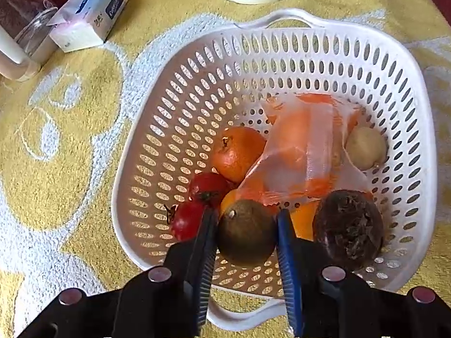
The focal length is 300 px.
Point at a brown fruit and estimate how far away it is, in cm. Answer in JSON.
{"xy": [246, 233], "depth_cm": 10.9}
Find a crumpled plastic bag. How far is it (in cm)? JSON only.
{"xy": [303, 147], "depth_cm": 16.2}
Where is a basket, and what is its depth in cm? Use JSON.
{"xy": [423, 138], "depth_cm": 12.8}
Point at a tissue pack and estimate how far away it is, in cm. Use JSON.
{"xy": [95, 10], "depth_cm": 33.6}
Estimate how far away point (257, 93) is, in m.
0.227
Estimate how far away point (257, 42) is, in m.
0.195
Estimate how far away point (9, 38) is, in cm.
31.8
